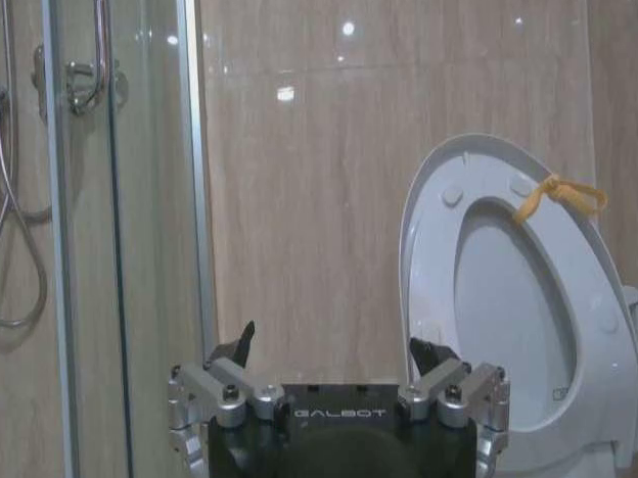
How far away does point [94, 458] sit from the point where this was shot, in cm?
42.9 centimetres.
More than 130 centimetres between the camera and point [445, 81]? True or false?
False.
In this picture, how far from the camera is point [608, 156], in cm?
89.3 centimetres.
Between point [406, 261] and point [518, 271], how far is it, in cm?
22.7 centimetres.
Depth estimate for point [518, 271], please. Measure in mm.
626 millimetres.
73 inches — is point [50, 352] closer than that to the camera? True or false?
True.
